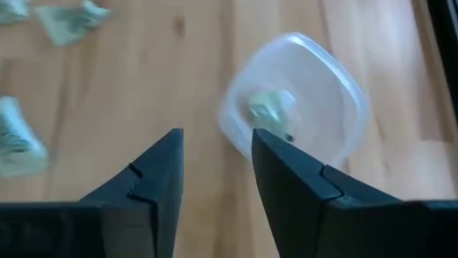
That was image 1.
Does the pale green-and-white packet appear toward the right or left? left
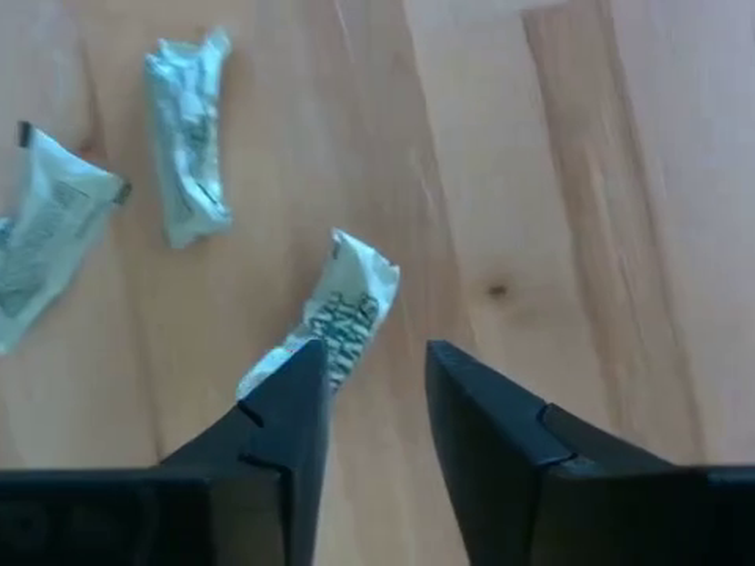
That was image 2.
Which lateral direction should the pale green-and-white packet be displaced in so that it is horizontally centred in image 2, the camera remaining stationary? right
